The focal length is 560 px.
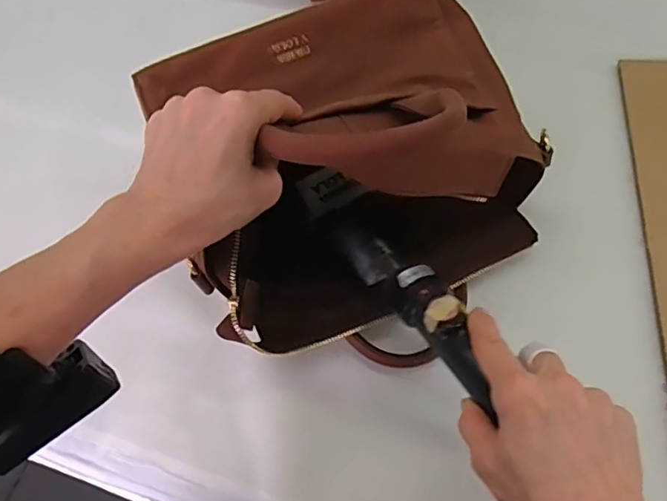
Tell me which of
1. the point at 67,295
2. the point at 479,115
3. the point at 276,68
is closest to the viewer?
the point at 67,295

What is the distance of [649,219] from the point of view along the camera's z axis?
478mm

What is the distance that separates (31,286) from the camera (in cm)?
25.0

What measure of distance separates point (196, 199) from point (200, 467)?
0.213 metres

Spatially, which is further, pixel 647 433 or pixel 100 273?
pixel 647 433

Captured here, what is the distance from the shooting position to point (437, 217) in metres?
0.457

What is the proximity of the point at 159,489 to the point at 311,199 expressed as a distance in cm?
24.7

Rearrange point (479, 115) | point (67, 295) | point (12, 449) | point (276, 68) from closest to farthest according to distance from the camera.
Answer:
point (67, 295)
point (12, 449)
point (479, 115)
point (276, 68)

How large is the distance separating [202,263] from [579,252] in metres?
0.287

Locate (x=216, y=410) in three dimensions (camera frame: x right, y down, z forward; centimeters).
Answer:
(-8.5, 11.5, 40.2)

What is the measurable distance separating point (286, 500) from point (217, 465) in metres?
0.054

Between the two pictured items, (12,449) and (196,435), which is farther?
(196,435)

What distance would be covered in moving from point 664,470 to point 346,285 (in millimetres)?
258

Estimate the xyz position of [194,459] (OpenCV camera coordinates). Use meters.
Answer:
(-0.099, 0.148, 0.395)

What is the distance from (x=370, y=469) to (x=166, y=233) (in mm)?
231

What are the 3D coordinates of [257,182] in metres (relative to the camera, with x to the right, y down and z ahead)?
(-0.041, -0.036, 0.304)

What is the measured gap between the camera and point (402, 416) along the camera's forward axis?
0.403 m

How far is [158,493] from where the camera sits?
15.56 inches

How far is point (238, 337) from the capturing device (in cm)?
36.4

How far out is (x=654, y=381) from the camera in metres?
0.405

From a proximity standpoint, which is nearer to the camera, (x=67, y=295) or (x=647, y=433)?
(x=67, y=295)

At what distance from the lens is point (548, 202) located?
1.492ft

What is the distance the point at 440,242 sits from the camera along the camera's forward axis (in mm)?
449
